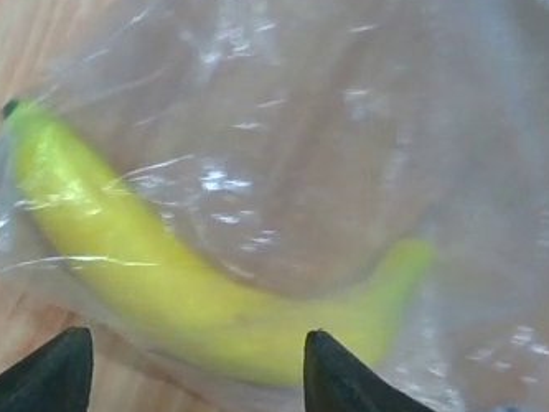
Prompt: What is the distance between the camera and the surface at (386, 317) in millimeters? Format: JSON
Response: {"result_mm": 264}

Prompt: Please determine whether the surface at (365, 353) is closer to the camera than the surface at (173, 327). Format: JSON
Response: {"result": false}

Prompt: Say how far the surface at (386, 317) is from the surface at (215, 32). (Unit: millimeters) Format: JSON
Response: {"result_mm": 130}

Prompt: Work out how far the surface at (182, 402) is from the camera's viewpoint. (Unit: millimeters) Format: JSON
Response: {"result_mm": 236}

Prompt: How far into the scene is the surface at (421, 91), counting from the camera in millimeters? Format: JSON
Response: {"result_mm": 267}

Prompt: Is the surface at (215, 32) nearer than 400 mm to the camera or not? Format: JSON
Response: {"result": true}

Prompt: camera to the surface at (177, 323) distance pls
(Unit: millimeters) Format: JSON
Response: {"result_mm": 223}

